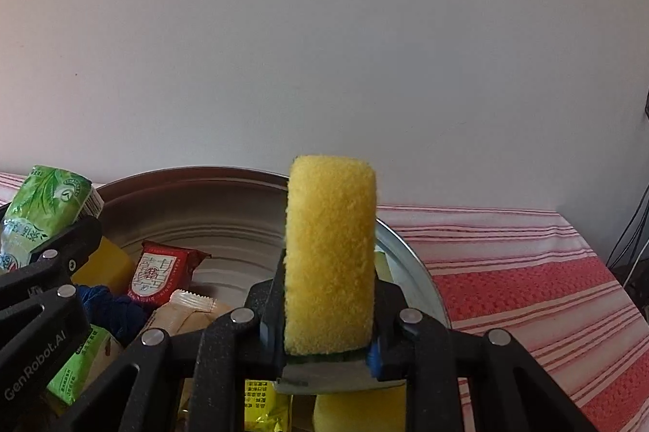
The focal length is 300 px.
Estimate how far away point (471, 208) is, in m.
0.377
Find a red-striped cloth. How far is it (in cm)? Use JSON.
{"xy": [519, 271], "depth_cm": 26.9}
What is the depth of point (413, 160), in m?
0.346
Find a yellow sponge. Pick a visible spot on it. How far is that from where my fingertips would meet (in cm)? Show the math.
Where the fingertips would meet: at (323, 264), depth ≈ 12.9 cm
Yellow sponge: at (331, 192), depth ≈ 8.1 cm
Forward = object depth − fingertip depth = 8.1 − 12.9 = -4.8 cm
Right of the fingertips ≈ 0.2 cm
Down from the fingertips ≈ -3.4 cm
Total distance = √(forward² + right² + down²) = √((-4.8)² + 0.2² + (-3.4)²) = 5.9 cm
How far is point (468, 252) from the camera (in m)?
0.297
